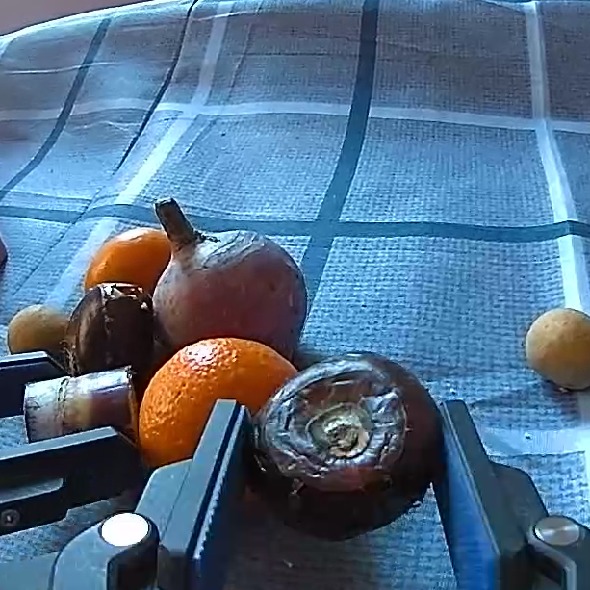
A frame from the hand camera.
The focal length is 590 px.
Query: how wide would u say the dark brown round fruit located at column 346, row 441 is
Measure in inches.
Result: 1.4 inches
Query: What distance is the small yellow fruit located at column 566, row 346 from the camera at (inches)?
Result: 6.6 inches
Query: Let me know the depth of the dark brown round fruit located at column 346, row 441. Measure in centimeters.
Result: 10.4 centimeters
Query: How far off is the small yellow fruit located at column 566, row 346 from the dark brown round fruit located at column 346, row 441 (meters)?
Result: 0.094 meters
